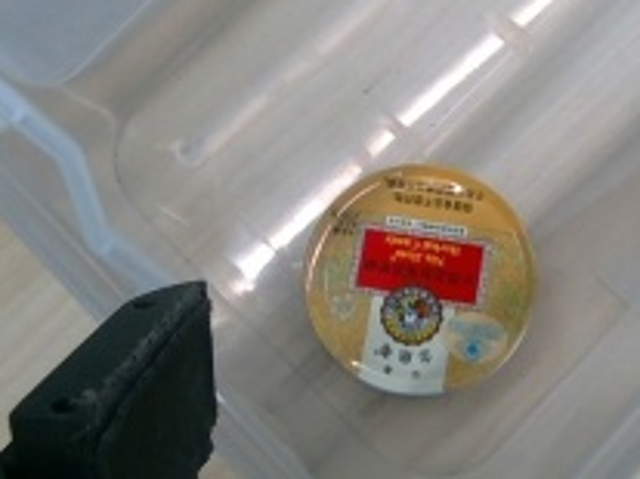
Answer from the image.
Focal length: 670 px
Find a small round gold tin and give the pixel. <422, 279>
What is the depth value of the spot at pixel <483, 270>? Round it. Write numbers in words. nineteen centimetres
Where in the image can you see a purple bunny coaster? no purple bunny coaster in view
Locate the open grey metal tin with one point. no open grey metal tin in view
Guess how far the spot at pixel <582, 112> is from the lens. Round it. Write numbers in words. twenty-three centimetres
